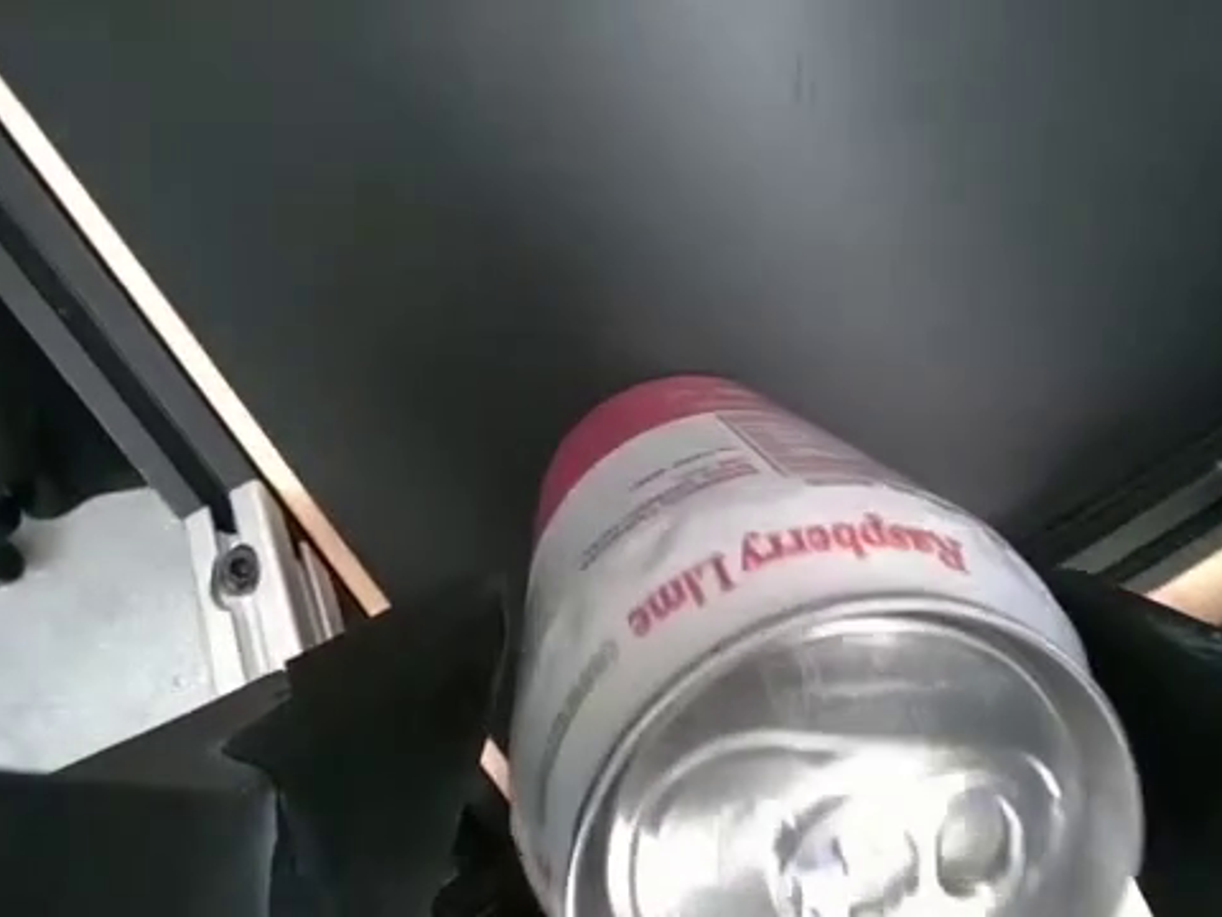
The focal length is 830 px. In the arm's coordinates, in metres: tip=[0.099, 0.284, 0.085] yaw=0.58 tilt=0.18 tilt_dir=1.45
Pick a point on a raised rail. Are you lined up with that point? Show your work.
Raised rail: at (95, 281)
Going straight down, the gripper lands at: (767, 603)
Error right in the image ≈ -0.122 m
Error up in the image ≈ 0.040 m
Image right, in the arm's axes = (cos(yaw), sin(yaw)) = (cos(0.58), sin(0.58)) = (0.836, 0.548)
Image up, in the arm's axes = (-sin(yaw), cos(yaw)) = (-0.548, 0.836)
Move = error right * image right + error up * image up = -0.122 * (0.836, 0.548) + 0.040 * (-0.548, 0.836) = (-0.124, -0.033) m
New position = tip + move = (0.099, 0.284) + (-0.124, -0.033) = (-0.025, 0.251) m
Distance to move = sqrt((-0.124)^2 + (-0.033)^2) = 0.128 m
Lined up (within 0.02 m)? 0.128 >= 0.02, so no
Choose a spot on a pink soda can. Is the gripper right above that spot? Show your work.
Pink soda can: at (754, 612)
Going straight down, the gripper lands at: (767, 603)
Error right in the image ≈ -0.010 m
Error up in the image ≈ 0.016 m
Image right, in the arm's axes = (cos(yaw), sin(yaw)) = (cos(0.58), sin(0.58)) = (0.836, 0.548)
Image up, in the arm's axes = (-sin(yaw), cos(yaw)) = (-0.548, 0.836)
Move = error right * image right + error up * image up = -0.010 * (0.836, 0.548) + 0.016 * (-0.548, 0.836) = (-0.017, 0.008) m
New position = tip + move = (0.099, 0.284) + (-0.017, 0.008) = (0.082, 0.292) m
Distance to move = sqrt((-0.017)^2 + 0.008^2) = 0.019 m
Lined up (within 0.02 m)? 0.019 < 0.02, so yes
